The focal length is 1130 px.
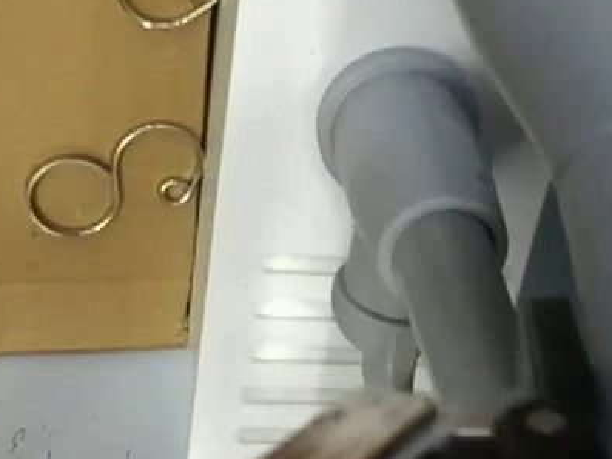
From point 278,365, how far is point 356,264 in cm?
8.9

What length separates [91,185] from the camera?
1.540 ft

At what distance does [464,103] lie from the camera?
1.111ft

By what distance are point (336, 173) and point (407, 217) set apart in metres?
0.067

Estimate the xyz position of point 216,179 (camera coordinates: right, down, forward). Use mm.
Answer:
(-28, -16, 375)

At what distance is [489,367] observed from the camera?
0.236 meters

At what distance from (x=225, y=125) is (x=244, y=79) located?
0.054ft

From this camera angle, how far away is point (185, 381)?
0.498 meters

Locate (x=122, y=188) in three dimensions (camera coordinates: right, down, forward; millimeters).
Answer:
(-72, -16, 473)

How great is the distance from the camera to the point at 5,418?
0.464 meters

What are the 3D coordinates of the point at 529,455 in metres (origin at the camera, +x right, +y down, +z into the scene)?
(0.024, 0.024, 0.119)

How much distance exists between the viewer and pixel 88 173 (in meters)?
0.467

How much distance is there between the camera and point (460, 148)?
0.303 metres

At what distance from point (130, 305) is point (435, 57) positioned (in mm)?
210

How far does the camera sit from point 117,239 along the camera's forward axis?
48.3 cm

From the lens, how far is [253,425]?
41.9cm
